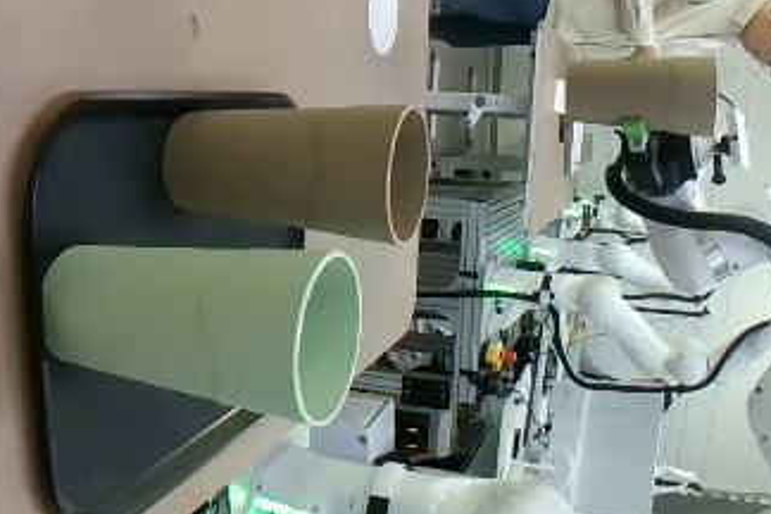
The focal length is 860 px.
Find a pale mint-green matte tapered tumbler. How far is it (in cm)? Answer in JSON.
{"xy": [253, 329], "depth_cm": 37.9}
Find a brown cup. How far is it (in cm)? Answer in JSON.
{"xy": [331, 170], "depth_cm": 47.9}
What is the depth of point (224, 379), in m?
0.39
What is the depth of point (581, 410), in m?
2.62
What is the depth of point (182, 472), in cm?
58.5
